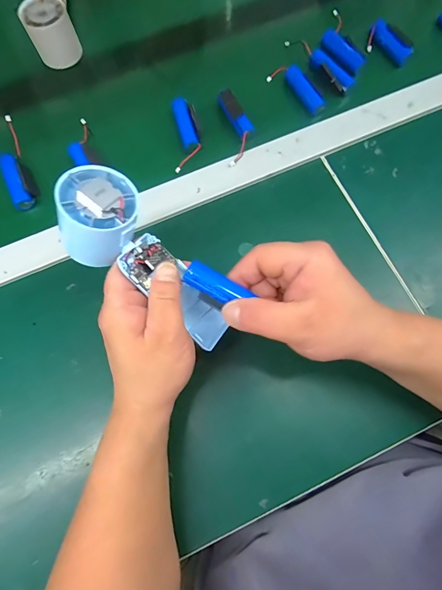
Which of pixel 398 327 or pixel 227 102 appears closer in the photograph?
pixel 398 327

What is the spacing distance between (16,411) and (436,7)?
812 mm

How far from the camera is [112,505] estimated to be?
22.4 centimetres

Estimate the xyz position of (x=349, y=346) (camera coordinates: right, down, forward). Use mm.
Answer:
(83, 33, 217)

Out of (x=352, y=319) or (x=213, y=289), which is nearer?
(x=352, y=319)

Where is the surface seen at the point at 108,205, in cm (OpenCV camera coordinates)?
(-7.6, -6.1, 22.7)

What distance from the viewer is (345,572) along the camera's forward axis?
0.230 m

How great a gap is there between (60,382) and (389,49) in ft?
1.763

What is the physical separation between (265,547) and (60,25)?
22.60 inches

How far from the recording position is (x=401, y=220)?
37.0 cm

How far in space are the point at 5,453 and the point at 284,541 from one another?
0.252 m

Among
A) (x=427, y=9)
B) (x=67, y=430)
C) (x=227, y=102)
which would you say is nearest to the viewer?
(x=67, y=430)

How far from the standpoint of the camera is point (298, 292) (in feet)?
0.715

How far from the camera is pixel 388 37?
0.409m

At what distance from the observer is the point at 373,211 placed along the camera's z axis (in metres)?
0.366

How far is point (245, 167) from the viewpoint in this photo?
0.377 metres

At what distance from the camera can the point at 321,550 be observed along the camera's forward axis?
9.71 inches

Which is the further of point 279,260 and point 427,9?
point 427,9

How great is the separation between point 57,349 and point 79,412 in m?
0.064

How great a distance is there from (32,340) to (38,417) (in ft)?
0.238

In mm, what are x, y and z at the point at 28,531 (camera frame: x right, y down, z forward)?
(-161, 198, 282)

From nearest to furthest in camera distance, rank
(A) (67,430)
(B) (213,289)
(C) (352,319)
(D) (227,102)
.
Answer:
(C) (352,319) → (B) (213,289) → (A) (67,430) → (D) (227,102)

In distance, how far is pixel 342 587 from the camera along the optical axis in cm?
22.2
